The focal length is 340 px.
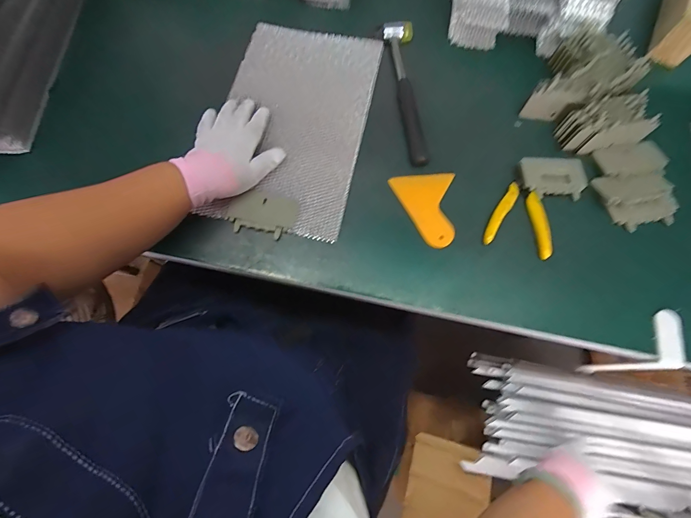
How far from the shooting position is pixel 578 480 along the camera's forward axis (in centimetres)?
42.9

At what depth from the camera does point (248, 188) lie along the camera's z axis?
424 millimetres

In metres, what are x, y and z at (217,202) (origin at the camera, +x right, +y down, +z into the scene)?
(-0.159, -0.070, 0.418)

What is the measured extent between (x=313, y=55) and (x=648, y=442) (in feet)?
2.517

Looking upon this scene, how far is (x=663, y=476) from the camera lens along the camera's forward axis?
19.38 inches

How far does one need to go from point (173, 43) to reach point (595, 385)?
933 millimetres

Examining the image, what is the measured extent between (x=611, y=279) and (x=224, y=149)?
57.1 centimetres

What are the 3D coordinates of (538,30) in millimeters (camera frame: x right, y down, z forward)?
(304, -360, 530)

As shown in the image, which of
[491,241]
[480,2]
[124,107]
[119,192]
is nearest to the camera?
[119,192]

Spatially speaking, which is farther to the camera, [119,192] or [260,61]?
[260,61]

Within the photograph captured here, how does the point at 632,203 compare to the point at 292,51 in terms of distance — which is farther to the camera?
the point at 292,51

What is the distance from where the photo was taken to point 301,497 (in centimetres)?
18.6

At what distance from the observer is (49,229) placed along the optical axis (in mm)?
316

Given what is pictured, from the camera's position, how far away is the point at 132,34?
23.66 inches

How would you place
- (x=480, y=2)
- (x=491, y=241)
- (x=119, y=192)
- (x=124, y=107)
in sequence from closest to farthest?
(x=119, y=192) < (x=491, y=241) < (x=480, y=2) < (x=124, y=107)

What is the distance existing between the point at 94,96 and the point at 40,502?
893 millimetres

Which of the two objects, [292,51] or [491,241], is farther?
[292,51]

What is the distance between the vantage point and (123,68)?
0.675 m

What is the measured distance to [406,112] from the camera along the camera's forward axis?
48.0 centimetres

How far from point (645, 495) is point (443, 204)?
1.732 ft

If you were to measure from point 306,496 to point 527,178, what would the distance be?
0.430 m

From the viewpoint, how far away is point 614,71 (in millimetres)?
443

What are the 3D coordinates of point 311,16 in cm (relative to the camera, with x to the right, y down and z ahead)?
(-6.8, -48.4, 67.0)
